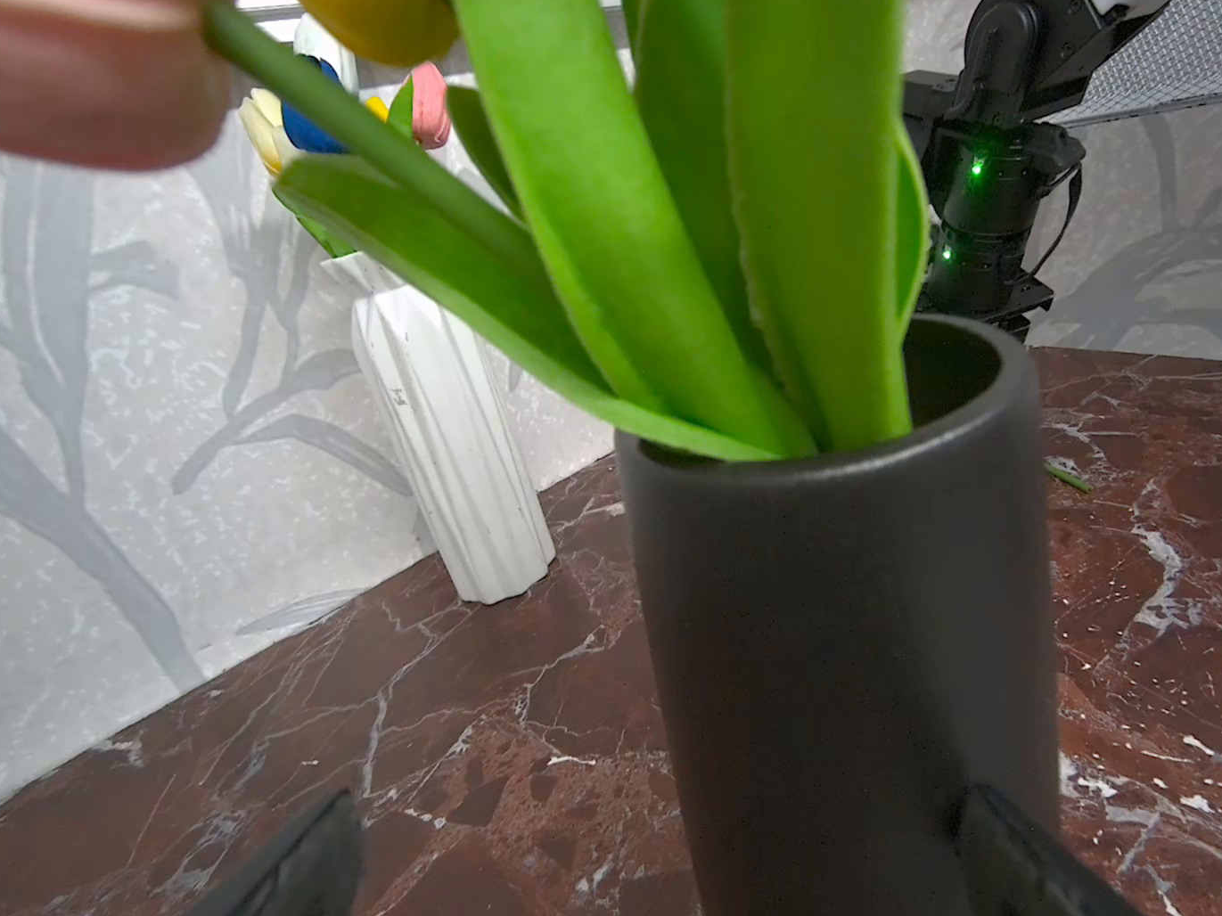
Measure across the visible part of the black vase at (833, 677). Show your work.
Physical span ≈ 6.3 cm
Endpoints: (658, 693), (1053, 657)
Span in pixels = √((1053 − 658)² + (693 − 657)²) = 397 px
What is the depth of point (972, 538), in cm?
8.0
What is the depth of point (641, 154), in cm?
6.4
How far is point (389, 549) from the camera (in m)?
0.565
